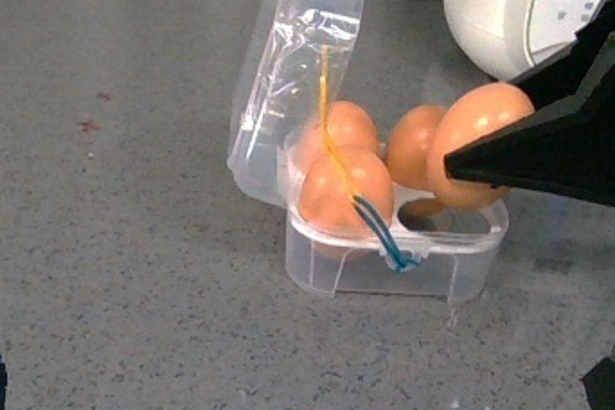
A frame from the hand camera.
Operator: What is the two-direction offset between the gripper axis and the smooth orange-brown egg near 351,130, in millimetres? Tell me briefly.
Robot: You'd move 49mm to the right and 68mm down.
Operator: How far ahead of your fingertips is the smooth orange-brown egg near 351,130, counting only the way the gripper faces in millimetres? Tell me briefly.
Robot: I'd say 241mm.
